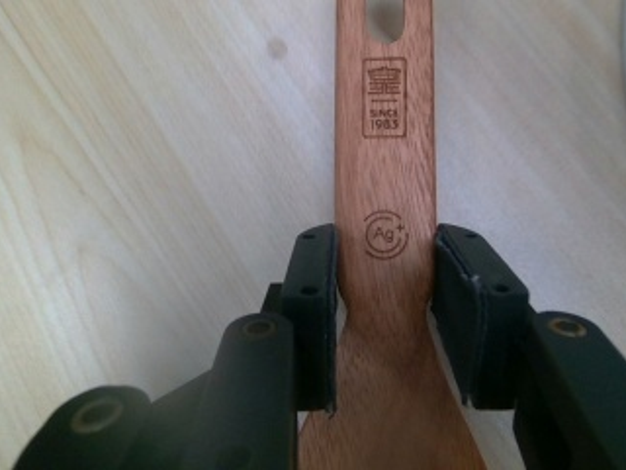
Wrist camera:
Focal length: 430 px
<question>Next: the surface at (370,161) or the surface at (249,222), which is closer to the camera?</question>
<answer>The surface at (370,161), I think.</answer>
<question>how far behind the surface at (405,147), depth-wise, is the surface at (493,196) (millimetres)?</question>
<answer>About 27 millimetres further away.</answer>
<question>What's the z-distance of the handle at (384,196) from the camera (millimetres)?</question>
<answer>Maybe 88 millimetres.</answer>
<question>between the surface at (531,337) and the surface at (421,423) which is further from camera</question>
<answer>Probably the surface at (421,423).</answer>
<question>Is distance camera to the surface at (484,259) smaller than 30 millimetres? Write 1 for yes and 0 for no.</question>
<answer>0</answer>
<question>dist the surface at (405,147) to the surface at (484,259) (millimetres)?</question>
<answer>Looks like 28 millimetres.</answer>
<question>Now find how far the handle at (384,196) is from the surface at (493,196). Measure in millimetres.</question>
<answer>My estimate is 44 millimetres.</answer>
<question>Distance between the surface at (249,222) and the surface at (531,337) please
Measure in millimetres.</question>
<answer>Around 81 millimetres, point to point.</answer>
